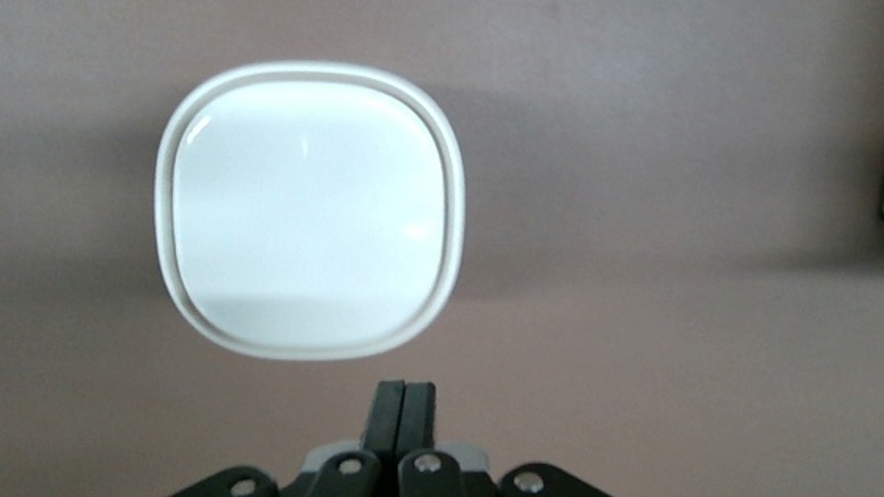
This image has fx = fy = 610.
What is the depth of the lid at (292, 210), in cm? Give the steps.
True size ≈ 12.9 cm
Endpoints: (156, 210), (463, 210)
Size in the image = 463 - 156 = 307 px
Distance = focal length × true size / size in the image = 610 × 12.9 / 307 = 25.6 cm
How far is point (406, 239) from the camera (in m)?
0.266
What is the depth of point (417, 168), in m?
0.261
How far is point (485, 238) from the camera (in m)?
0.412
